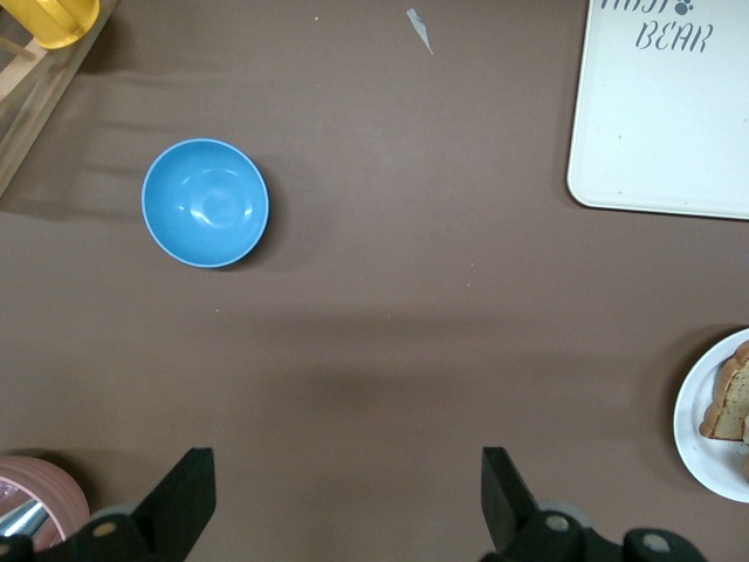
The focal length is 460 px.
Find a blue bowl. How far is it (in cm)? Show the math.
Pixel: (204, 201)
Edges: (175, 144), (234, 262)
Apparent size = √((234 − 175)² + (262 − 144)²) = 132 px
Real size ≈ 13.8 cm
Depth = focal length × real size / apparent size = 460 × 13.8 / 132 = 48.1 cm
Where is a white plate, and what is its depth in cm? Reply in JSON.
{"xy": [714, 461], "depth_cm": 54.6}
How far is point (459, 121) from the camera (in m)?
0.518
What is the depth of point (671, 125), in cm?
51.7
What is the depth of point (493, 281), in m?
0.540
